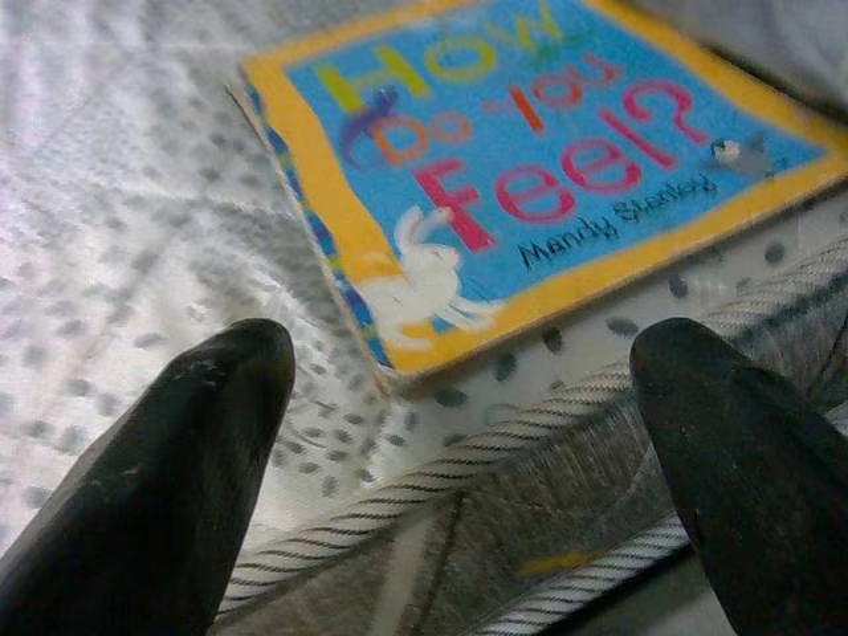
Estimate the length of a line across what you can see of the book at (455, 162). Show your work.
Physical size ≈ 16.3 cm
Endpoints: (309, 231), (698, 48)
Apparent size = √((698 - 309)² + (231 - 48)²) = 430 px
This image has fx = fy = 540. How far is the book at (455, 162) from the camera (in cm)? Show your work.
Depth = focal length · physical size / apparent size = 540 · 16.3 / 430 = 20.5 cm
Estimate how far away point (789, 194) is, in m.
0.16
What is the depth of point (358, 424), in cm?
14.6
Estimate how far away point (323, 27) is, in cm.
26.2
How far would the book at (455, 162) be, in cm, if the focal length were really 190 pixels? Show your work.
Depth = focal length · physical size / apparent size = 190 · 16.3 / 430 = 7.2 cm
